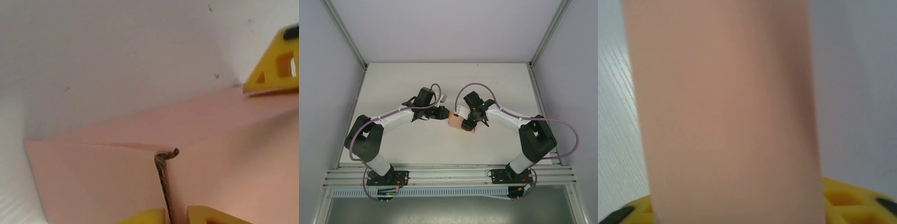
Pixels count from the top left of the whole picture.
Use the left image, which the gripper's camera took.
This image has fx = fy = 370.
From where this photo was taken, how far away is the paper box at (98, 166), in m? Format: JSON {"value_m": 0.120}
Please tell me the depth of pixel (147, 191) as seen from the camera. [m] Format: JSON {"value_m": 0.100}
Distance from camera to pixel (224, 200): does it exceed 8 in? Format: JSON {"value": false}
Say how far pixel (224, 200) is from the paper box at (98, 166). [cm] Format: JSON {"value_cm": 4.1}
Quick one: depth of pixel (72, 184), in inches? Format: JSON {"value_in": 5.5}
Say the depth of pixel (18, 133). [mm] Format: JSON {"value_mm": 171}
